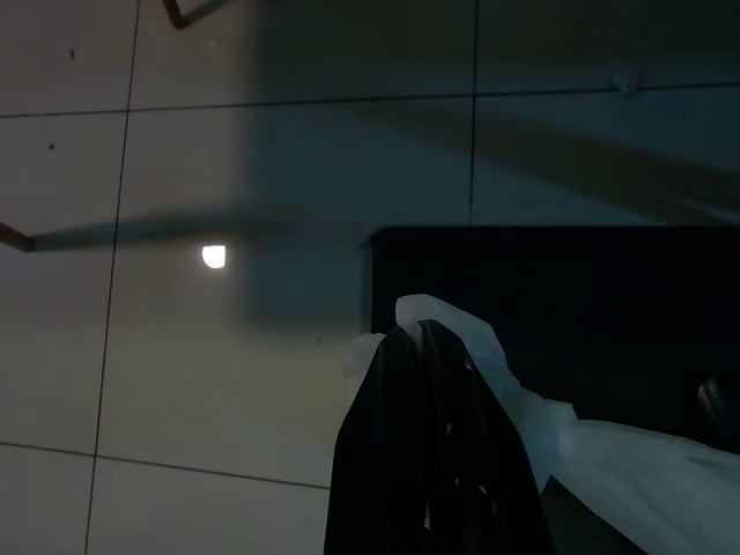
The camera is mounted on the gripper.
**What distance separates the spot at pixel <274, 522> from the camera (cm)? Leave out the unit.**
66.5

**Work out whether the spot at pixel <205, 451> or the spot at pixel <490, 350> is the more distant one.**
spot at pixel <205, 451>

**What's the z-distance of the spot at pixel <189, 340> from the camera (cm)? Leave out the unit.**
72.6

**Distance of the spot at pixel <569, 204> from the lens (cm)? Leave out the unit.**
63.5

